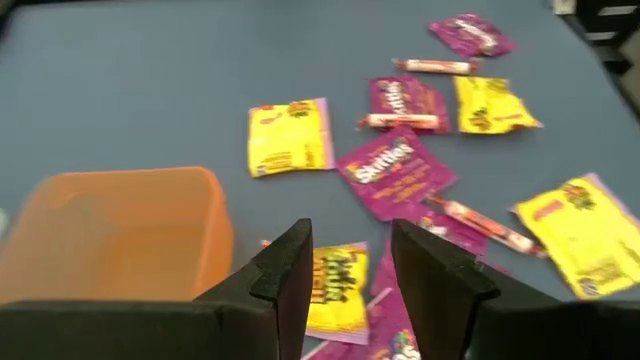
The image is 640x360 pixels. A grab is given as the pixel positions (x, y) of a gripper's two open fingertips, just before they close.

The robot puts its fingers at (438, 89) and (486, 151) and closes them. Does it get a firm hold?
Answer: No

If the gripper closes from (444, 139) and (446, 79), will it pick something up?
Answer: No

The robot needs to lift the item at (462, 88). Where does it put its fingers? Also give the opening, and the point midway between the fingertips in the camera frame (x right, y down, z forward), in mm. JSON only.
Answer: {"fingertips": [[450, 78], [474, 144]], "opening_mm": 90, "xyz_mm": [136, -73, 316]}

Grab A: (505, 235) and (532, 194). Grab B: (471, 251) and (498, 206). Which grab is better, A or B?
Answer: B

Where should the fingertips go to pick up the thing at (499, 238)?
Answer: [[476, 246], [494, 209]]

